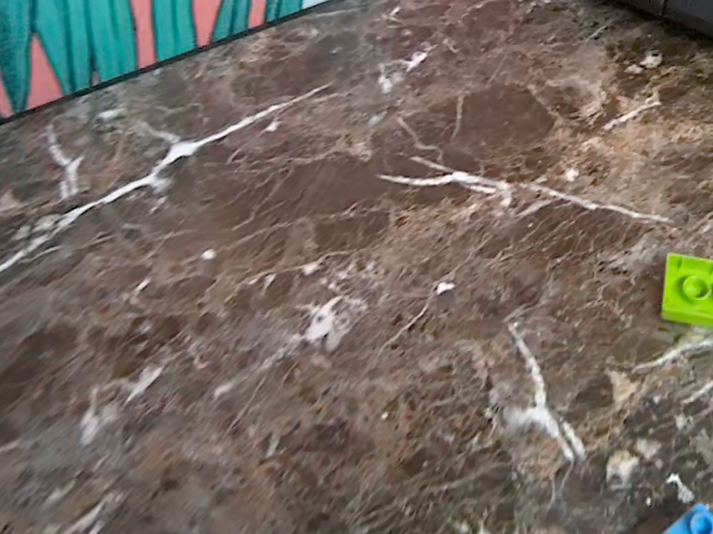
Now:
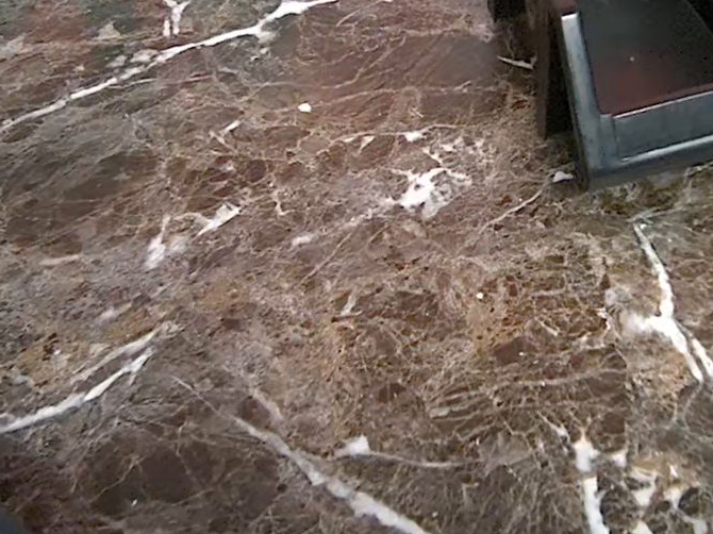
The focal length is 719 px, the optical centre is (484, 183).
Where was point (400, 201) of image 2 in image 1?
[306, 336]
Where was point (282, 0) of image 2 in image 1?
[172, 143]
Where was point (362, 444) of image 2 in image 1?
out of view
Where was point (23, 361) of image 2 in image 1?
out of view
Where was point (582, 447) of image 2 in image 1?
out of view
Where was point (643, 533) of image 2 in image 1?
out of view
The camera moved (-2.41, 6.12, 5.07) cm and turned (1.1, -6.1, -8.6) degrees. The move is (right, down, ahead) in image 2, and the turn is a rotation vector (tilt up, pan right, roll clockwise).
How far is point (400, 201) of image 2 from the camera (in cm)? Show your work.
Match in image 1: (306, 336)
Lens distortion: small, but non-square pixels can throw off triangulation
Depth by eye ≈ 32.2 cm
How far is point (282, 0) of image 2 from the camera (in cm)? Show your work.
Match in image 1: (172, 143)
Lens distortion: small, but non-square pixels can throw off triangulation
Depth by eye ≈ 42.5 cm
